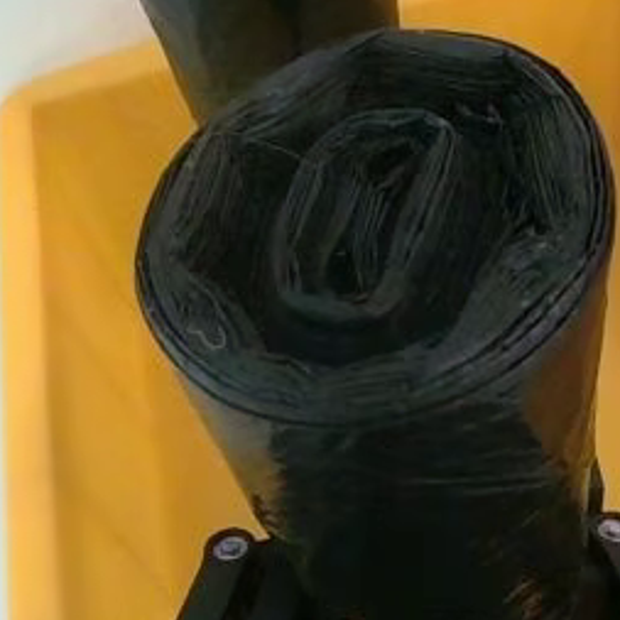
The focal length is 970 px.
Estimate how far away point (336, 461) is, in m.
0.089
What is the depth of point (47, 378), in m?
0.191
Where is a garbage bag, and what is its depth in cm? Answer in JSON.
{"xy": [371, 258], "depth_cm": 9.1}
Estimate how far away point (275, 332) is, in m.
0.088
